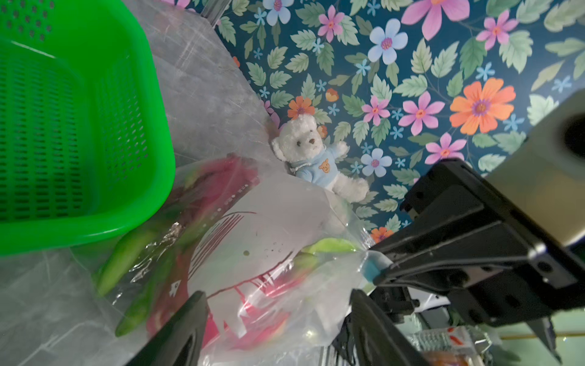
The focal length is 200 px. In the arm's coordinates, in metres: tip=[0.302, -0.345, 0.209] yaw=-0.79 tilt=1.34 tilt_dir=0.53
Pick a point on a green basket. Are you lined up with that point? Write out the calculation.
Green basket: pixel (88, 156)
Where the gripper would land, going straight down: (134, 346)
Error right in the image ≈ -0.122 m
Error up in the image ≈ 0.151 m
Image right, in the arm's axes = (cos(yaw), sin(yaw)) = (cos(-0.79), sin(-0.79)) = (0.704, -0.710)
Image up, in the arm's axes = (-sin(yaw), cos(yaw)) = (0.710, 0.704)
Move = error right * image right + error up * image up = -0.122 * (0.704, -0.710) + 0.151 * (0.710, 0.704) = (0.021, 0.193) m
Goal = tip + move = (0.302, -0.345) + (0.021, 0.193) = (0.323, -0.152) m
Distance to move = sqrt(0.021^2 + 0.193^2) = 0.194 m
Lined up (within 0.02 m)? 0.194 >= 0.02, so no
